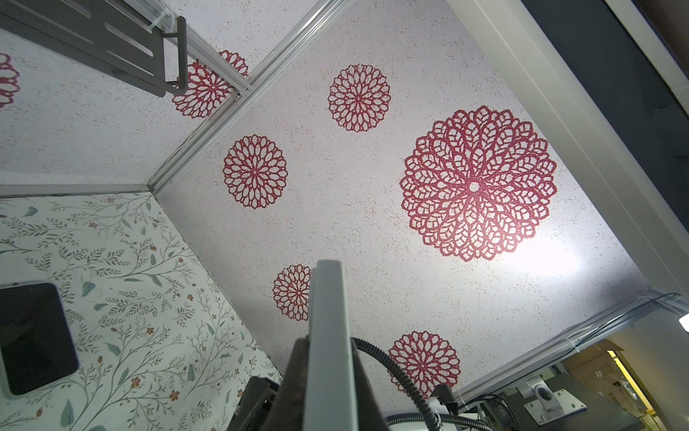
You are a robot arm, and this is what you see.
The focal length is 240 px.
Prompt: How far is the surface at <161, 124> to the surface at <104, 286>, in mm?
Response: ~376mm.

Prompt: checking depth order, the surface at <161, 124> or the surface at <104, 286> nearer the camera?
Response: The surface at <104, 286>.

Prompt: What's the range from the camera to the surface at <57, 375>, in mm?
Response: ~347mm.

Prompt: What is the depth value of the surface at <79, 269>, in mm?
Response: ~457mm.

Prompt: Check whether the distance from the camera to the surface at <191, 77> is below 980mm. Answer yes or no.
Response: Yes.

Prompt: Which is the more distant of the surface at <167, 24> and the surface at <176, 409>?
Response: The surface at <176, 409>.

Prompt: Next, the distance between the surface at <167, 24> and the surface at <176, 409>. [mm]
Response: ~635mm.

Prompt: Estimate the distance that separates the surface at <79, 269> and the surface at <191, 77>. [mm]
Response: ~437mm.

